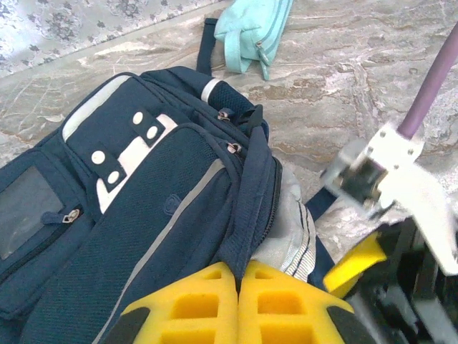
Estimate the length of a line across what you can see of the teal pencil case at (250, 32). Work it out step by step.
Physical size ≈ 9.9 cm
Opposite edges: (217, 22), (279, 41)
Size in the image = √((279 − 217)² + (41 − 22)²) = 65 px
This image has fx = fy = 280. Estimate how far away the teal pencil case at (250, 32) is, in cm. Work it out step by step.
Depth = focal length × physical size ÷ size in the image = 280 × 9.9 ÷ 65 = 42.6 cm
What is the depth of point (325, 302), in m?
0.064
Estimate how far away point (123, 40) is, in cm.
49.6
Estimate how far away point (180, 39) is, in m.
0.485
